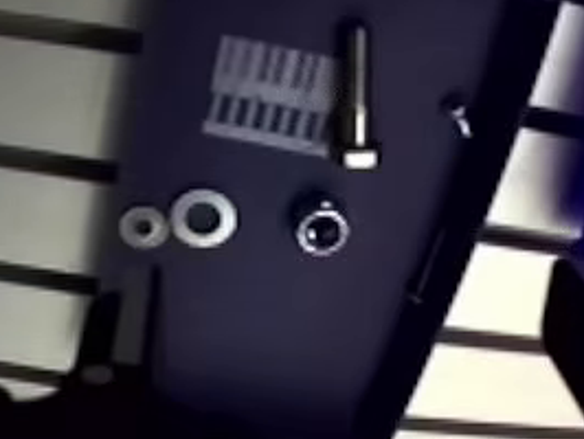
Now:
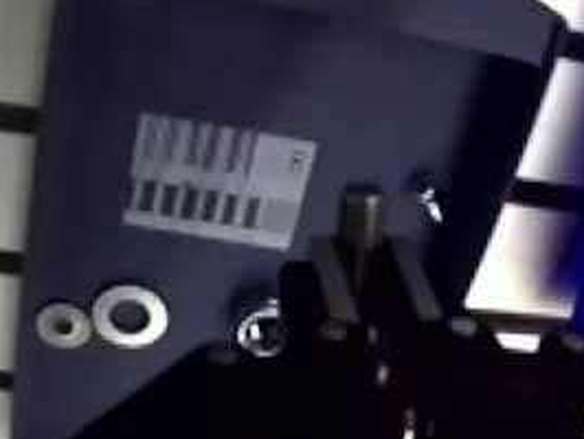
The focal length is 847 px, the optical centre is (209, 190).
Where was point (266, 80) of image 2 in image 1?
[328, 10]
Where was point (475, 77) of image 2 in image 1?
[498, 9]
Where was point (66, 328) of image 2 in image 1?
[146, 229]
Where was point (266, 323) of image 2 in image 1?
[322, 225]
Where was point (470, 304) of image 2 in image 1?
[493, 219]
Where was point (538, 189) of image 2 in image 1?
[550, 117]
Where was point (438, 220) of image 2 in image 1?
[467, 136]
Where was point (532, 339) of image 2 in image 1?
[546, 259]
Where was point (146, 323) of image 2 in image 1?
[217, 225]
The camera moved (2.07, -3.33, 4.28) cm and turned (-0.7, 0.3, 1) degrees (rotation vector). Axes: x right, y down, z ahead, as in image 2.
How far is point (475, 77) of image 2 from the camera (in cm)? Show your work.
Match in image 1: (498, 9)
Lens distortion: too large to triangulate
Depth by eye ≈ 22.9 cm
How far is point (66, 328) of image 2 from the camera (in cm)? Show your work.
Match in image 1: (146, 229)
Lens distortion: small
Without the rotation = (146, 229) rotated by (0.7, -0.3, -1) degrees = (142, 220)
Disparity in y = 220 - 328 = -108 px
Pixels from centre = 220 - 190 = 30 px
Depth = (focal length * move down - pixels from centre * move ahead) / disparity = (847 * (-3.33) - 30 * 4.28) / (-108) = (-2820.51 - 128.4) / (-108) = -2948.91 / (-108) = 27.3 cm
